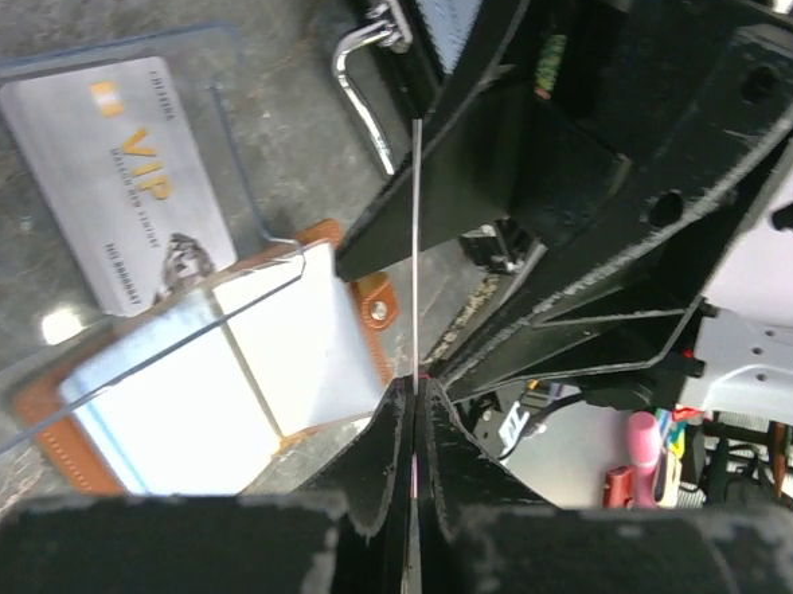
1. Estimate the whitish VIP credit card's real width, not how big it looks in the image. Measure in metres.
0.064
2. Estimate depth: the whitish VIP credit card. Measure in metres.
0.221
